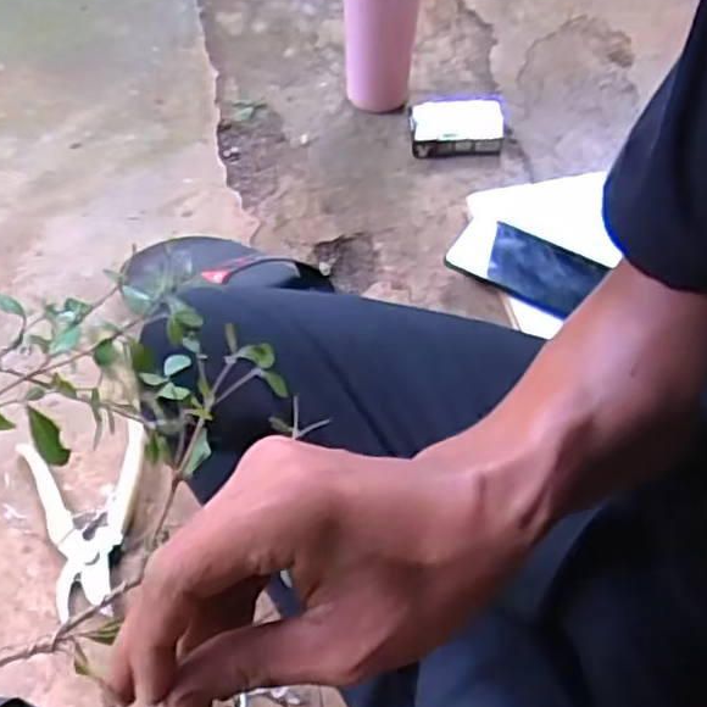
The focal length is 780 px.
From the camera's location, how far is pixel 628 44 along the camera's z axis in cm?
98.3

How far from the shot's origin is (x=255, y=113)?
88.8cm

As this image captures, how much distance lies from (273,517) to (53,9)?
1.00 meters

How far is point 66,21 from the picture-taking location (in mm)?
978

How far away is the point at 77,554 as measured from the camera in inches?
22.65

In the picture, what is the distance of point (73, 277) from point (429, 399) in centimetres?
42.0

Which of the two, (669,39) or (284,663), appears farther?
(669,39)

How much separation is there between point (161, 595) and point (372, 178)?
2.199ft

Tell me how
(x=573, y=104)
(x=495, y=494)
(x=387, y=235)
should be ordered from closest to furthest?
(x=495, y=494) → (x=387, y=235) → (x=573, y=104)

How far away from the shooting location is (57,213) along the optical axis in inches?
31.17

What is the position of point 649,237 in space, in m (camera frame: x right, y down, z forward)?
(0.130, -0.052, 0.363)

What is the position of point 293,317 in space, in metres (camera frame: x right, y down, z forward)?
(-0.040, -0.023, 0.501)

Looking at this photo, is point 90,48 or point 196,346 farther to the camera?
point 90,48

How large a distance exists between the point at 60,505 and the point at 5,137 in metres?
0.48

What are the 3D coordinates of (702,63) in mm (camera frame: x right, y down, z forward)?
(132, -111, 314)

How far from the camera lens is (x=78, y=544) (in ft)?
1.89

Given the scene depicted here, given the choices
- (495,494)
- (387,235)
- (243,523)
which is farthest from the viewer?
(387,235)

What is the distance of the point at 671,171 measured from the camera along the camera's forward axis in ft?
1.11

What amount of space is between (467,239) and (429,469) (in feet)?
1.65

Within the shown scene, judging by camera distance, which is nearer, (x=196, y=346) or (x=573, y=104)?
(x=196, y=346)

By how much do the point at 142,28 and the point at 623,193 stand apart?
800 millimetres

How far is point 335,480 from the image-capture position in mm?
233

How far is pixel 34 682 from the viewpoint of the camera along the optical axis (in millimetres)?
528
